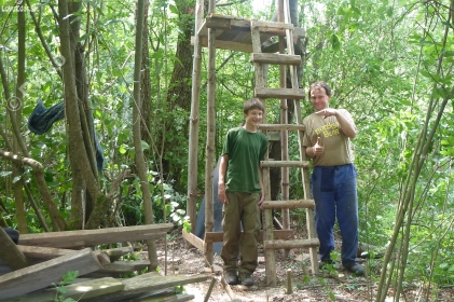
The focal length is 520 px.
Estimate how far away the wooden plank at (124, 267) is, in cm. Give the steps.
Edges: (101, 268), (149, 265)
Real span ≈ 36.0 cm
Apparent span = √((149 − 101)² + (268 − 265)²) = 48 px
Distance from the camera = focal length × real span ÷ apparent span = 520 × 36.0 ÷ 48 = 390.0 cm
